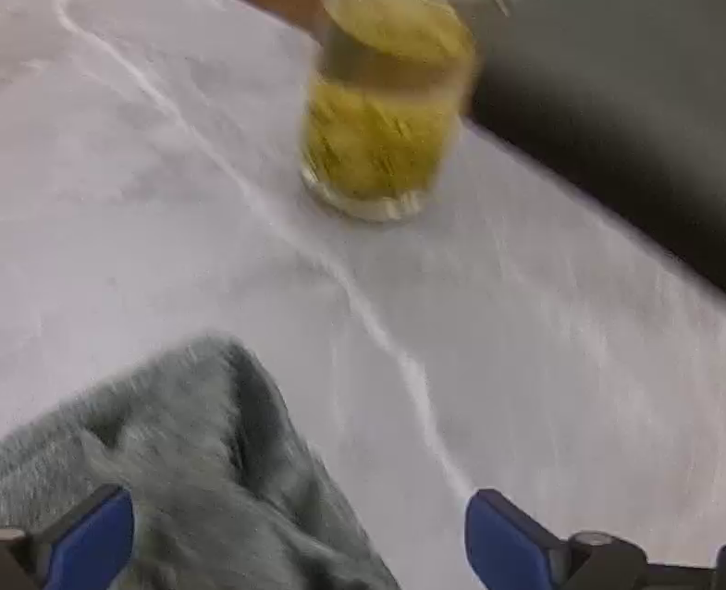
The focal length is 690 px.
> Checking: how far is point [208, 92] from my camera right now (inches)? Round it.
Maybe 14 in.
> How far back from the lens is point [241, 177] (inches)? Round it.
Maybe 13 in.
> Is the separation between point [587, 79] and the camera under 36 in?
Yes
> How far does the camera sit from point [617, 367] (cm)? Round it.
Roughly 30 cm.
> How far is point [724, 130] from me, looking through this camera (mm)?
Approximately 567 mm.
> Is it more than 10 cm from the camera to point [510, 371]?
Yes
